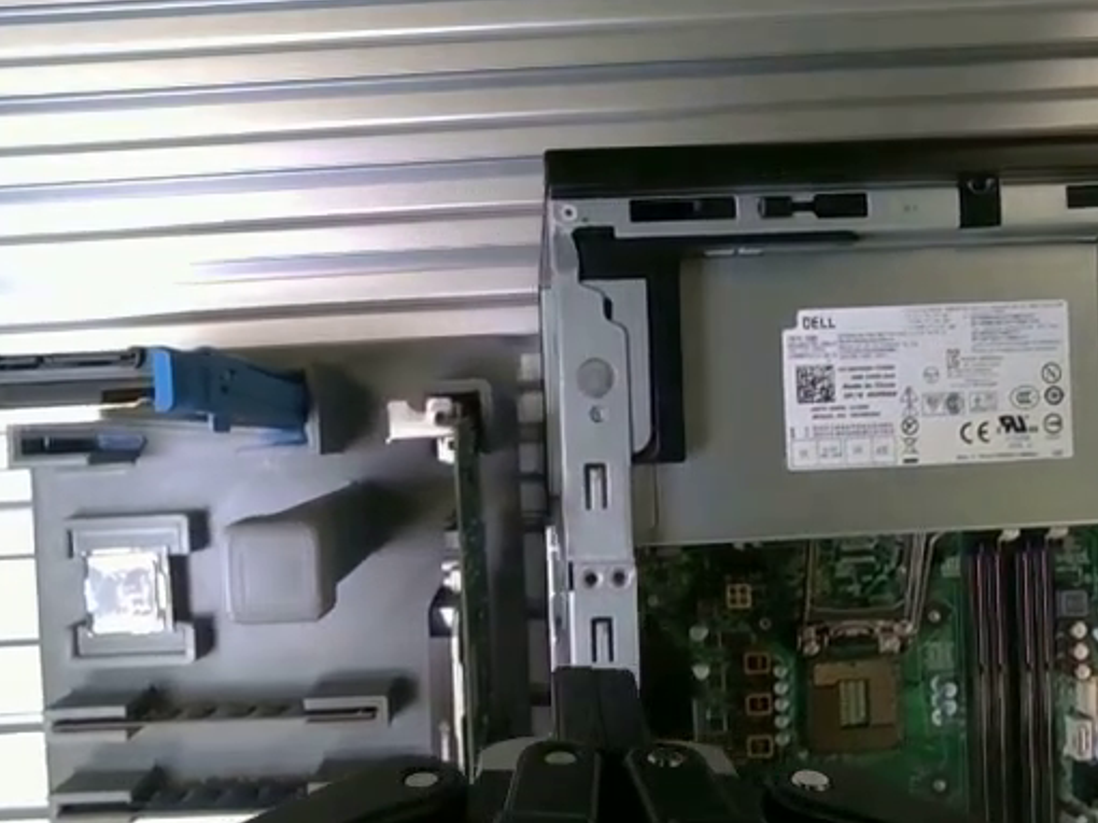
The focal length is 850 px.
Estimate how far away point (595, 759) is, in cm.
11.4
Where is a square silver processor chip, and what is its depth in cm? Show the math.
Pixel: (125, 578)
Edges: (85, 592), (171, 592)
Size in the image = 171 - 85 = 86 px
Real size ~ 3.6 cm
Distance = focal length * real size / size in the image = 850 * 3.6 / 86 = 35.6 cm
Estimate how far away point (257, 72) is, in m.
0.379
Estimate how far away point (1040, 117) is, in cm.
38.1
